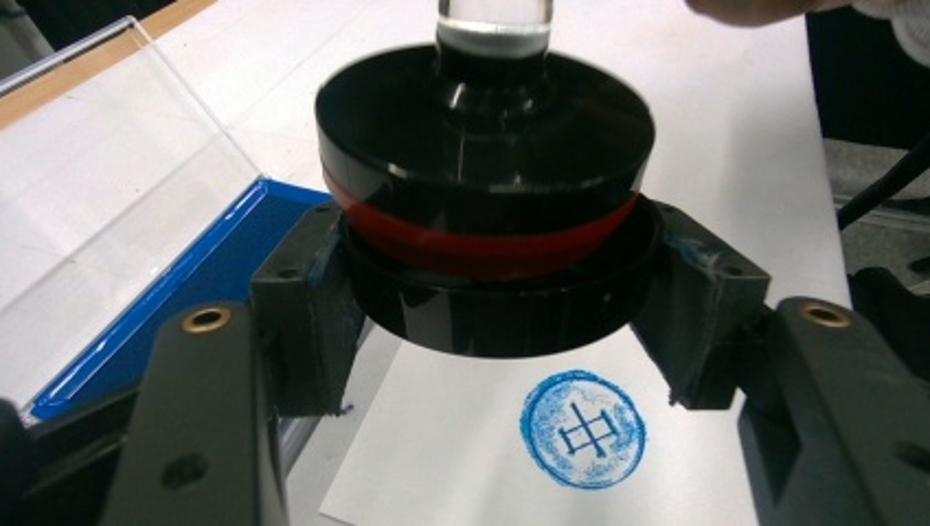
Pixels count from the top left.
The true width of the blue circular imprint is 1.6in.
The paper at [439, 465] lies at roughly 6.3in from the camera.
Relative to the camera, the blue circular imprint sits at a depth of 6.5in.
